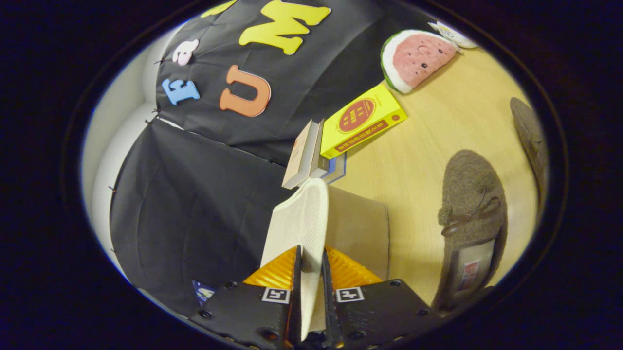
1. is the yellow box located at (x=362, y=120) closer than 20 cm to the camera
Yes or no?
no
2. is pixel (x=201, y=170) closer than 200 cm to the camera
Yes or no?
yes
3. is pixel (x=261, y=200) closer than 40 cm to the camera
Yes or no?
no
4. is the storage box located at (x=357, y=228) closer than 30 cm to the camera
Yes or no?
yes
